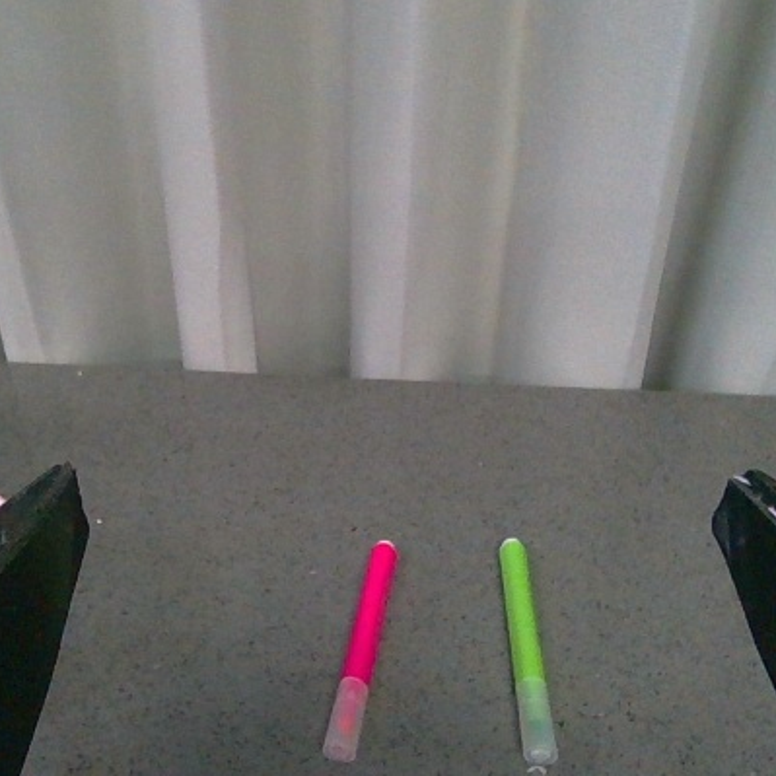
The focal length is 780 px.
Query: If the pink pen seen at (370, 615) is dragged toward the green marker seen at (522, 621), which side of the pink pen seen at (370, 615) trails, right or left?
Result: Left
Query: If someone said the green marker seen at (522, 621) is to the right of the pink pen seen at (370, 615) in this photo, would they be wrong?
Result: No
